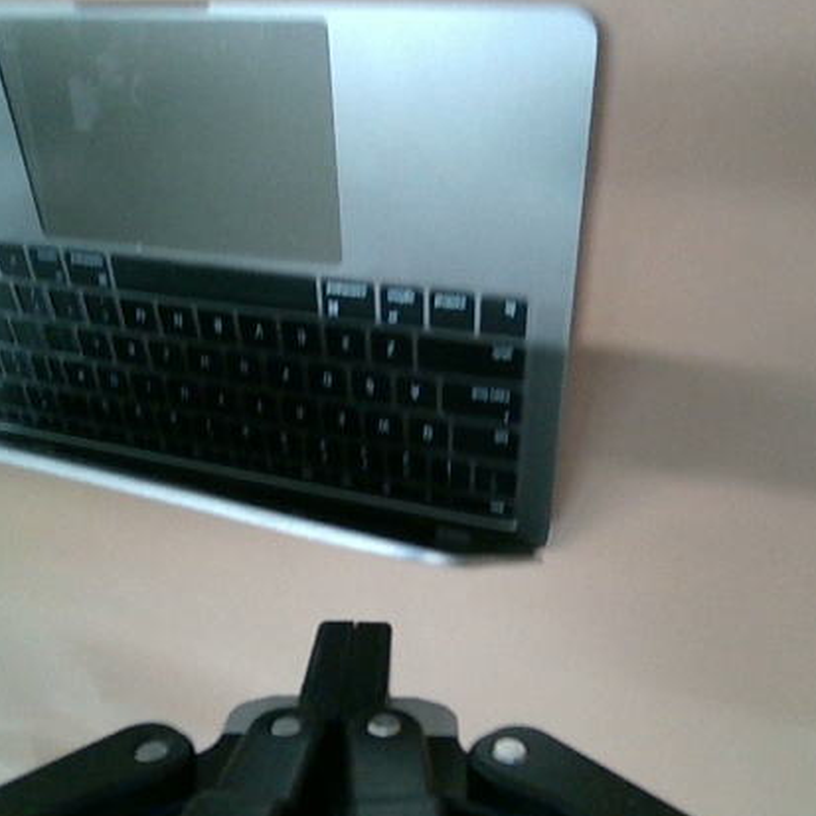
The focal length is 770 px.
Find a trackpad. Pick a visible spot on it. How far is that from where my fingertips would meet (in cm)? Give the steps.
Where the fingertips would meet: pixel (357, 668), depth ≈ 16.4 cm
Trackpad: pixel (166, 135), depth ≈ 27.6 cm
Forward = object depth - fingertip depth = 27.6 - 16.4 = 11.2 cm
Right of the fingertips ≈ -7.6 cm
Down from the fingertips ≈ -15.2 cm
Distance = sqrt(forward^2 + right^2 + down^2) = sqrt(11.2^2 + (-7.6)^2 + (-15.2)^2) = 20.4 cm
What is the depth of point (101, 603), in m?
0.46
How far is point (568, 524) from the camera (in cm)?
32.1
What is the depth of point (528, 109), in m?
0.23
